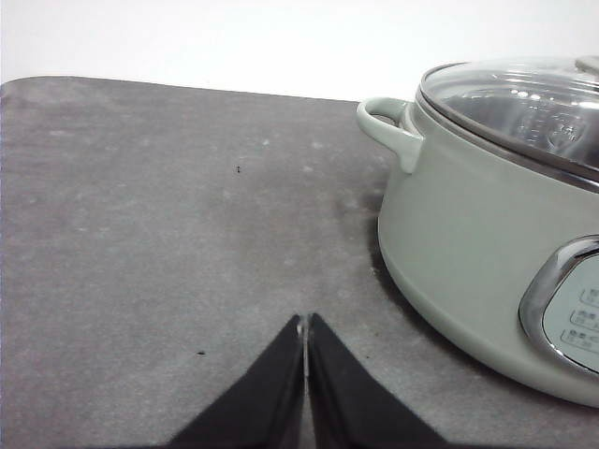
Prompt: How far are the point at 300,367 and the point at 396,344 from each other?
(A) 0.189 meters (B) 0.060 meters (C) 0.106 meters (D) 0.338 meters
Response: A

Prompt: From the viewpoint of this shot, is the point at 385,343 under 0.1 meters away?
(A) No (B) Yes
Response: A

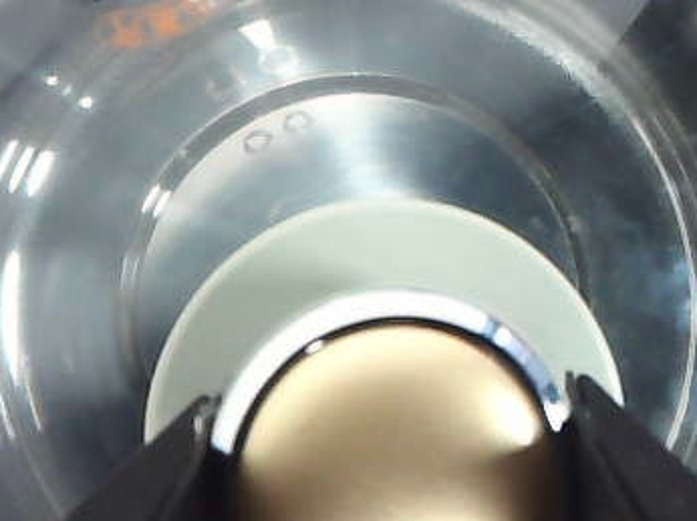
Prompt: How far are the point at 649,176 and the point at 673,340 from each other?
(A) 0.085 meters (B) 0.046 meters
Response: B

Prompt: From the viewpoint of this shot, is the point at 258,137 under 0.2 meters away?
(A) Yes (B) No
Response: B

